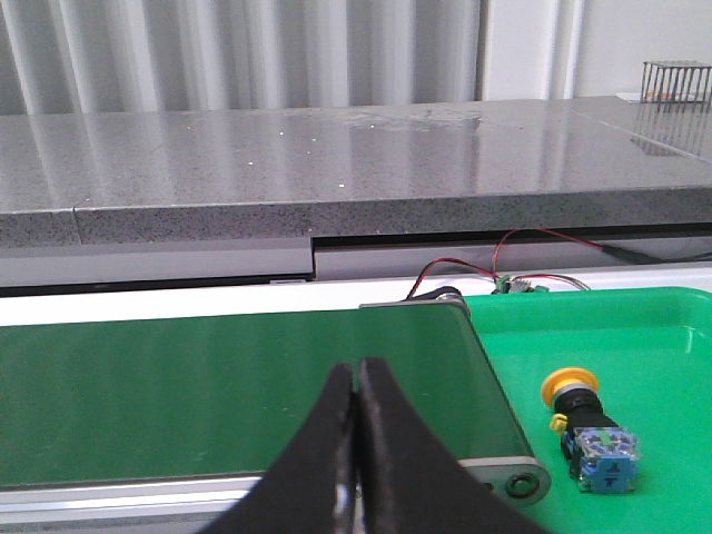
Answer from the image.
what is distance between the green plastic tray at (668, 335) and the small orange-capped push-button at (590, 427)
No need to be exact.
About 158 millimeters, straight-line.
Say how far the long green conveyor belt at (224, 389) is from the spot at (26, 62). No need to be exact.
About 900 millimeters.
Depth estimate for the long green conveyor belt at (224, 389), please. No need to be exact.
About 256 millimeters from the camera.
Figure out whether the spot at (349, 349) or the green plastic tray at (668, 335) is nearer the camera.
The nearer one is the spot at (349, 349).
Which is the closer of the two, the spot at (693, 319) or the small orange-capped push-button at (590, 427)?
The small orange-capped push-button at (590, 427), I think.
